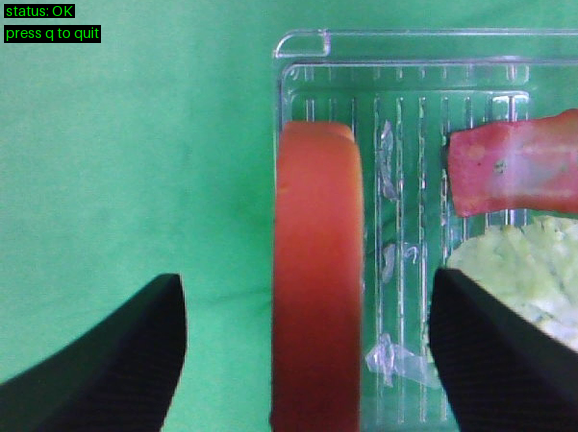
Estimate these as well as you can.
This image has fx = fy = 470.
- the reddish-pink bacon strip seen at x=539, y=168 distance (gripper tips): 0.148 metres
